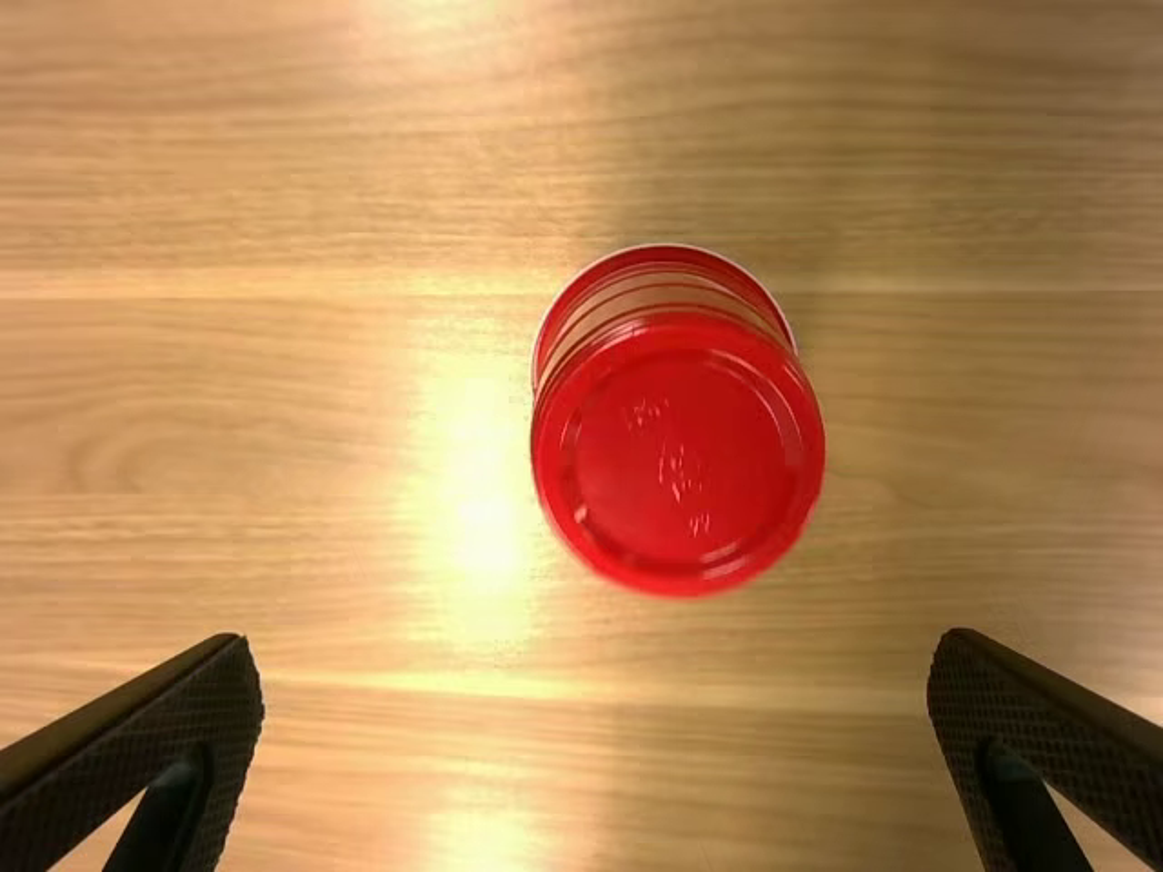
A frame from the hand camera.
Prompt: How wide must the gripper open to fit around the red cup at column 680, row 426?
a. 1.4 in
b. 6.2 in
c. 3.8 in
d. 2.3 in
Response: d

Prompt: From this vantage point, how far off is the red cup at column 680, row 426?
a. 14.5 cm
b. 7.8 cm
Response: a

